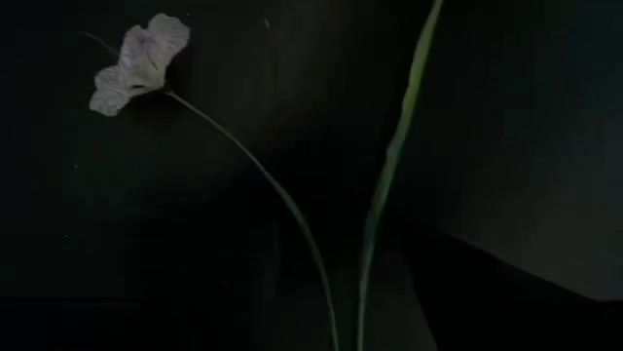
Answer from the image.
Prompt: Need depth of point 360,27 from the camera. Measure in cm.
Response: 10.4 cm

Prompt: How far away from the viewer does the leaf @ 395,155 sit? Measure in cm.
Response: 10.8 cm

Prompt: Depth of point 541,85 from the viewer? Measure in cm.
Response: 11.1 cm

